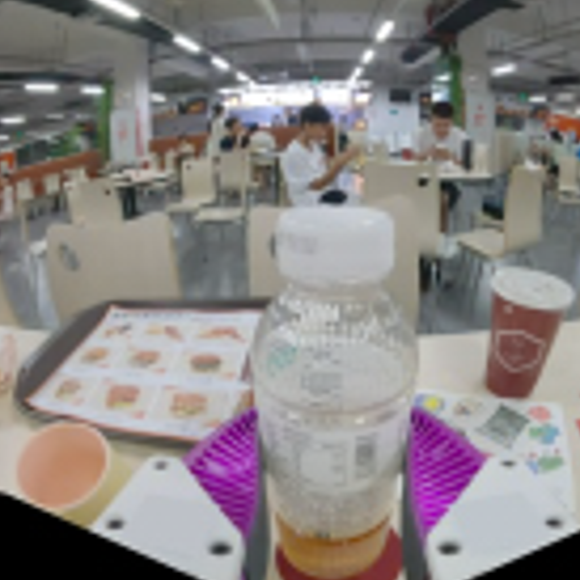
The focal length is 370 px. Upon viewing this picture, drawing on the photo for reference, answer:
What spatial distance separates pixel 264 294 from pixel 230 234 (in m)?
3.534

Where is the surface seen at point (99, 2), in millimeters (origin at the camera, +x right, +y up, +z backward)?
(-2301, 3102, -2693)

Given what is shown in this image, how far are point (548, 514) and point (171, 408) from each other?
363mm

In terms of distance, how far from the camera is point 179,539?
0.068 m

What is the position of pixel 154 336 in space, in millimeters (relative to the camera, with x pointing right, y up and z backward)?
(-194, -67, -500)

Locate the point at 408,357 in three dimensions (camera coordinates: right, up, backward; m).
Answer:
(0.034, -0.020, -0.102)

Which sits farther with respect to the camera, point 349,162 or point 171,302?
point 349,162

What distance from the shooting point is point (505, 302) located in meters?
0.300

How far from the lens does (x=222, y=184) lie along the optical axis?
12.475ft

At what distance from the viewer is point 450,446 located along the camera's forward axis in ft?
0.338

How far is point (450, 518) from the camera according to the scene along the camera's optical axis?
0.234ft

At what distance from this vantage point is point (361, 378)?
0.313 ft

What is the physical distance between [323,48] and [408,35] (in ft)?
6.229

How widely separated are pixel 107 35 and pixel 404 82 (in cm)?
630.9

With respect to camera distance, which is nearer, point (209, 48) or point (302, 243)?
point (302, 243)

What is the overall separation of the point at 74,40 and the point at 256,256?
721.6cm

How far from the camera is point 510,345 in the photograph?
309 millimetres

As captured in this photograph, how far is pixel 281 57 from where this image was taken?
6.852 m

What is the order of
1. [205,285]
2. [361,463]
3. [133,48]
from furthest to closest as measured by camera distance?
1. [133,48]
2. [205,285]
3. [361,463]

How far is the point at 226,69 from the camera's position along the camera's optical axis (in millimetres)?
6859

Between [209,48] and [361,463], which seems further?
[209,48]

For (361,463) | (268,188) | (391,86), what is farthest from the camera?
(391,86)

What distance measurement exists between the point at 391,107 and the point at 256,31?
130.86 inches
